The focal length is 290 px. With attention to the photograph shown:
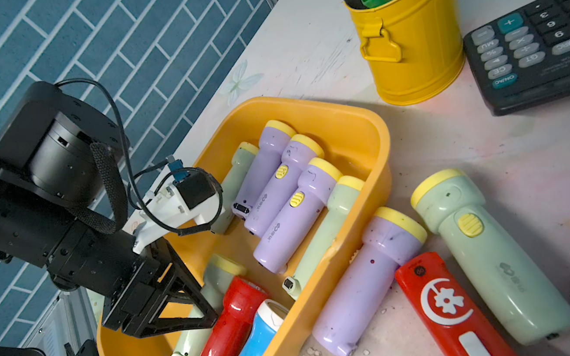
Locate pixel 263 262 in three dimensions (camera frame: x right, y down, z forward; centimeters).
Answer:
(-2.3, 8.4, 29.8)

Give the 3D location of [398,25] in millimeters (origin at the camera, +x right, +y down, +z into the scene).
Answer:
(98, -123, 290)

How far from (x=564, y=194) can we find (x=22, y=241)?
406mm

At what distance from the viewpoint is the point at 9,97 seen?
0.463 metres

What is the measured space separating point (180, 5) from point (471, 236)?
63.7 centimetres

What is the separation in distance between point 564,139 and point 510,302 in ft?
0.490

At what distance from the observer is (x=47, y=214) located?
0.663ft

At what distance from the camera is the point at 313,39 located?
548 millimetres

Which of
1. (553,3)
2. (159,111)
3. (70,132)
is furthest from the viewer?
(159,111)

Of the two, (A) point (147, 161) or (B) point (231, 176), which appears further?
(A) point (147, 161)

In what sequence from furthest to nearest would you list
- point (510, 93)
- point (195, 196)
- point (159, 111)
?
point (159, 111)
point (510, 93)
point (195, 196)

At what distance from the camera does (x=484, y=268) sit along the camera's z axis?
0.679 feet

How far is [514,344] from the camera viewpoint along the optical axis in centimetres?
20.6

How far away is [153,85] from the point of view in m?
0.614

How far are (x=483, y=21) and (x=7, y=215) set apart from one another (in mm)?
485

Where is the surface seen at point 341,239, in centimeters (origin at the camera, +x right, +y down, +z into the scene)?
(4.3, 4.6, 23.0)

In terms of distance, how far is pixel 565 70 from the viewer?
26.7 cm

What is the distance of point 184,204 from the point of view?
9.95 inches

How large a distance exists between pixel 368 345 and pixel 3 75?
63.3 centimetres

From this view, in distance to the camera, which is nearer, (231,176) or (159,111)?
(231,176)

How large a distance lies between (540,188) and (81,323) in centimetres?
65.7

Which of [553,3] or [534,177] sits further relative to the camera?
[553,3]

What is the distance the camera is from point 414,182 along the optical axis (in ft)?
1.008
